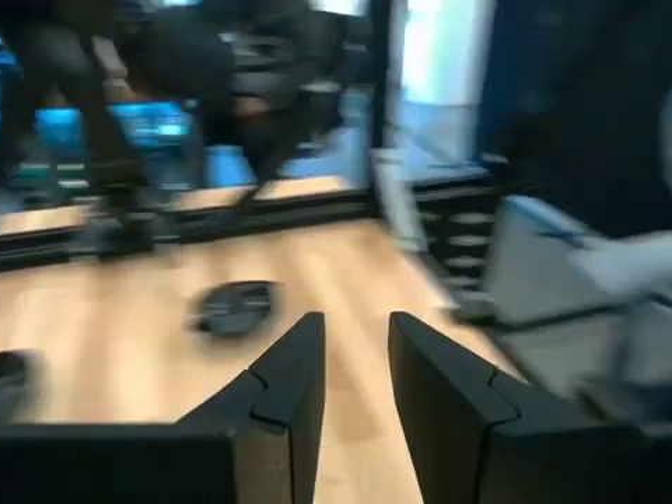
How far does the camera sit from pixel (482, 459)?
=> approximately 6.1 cm
How far does the camera sit from pixel (359, 81)?
=> approximately 61.5 cm
How far does the camera sit from pixel (399, 392)?
=> approximately 9.6 cm
How far does the camera sit from pixel (476, 325)?
=> approximately 49.0 cm
How far does the camera sit from pixel (359, 146)?
=> approximately 67.5 cm
How far does the camera sit from pixel (116, 384)?
=> approximately 40.9 cm
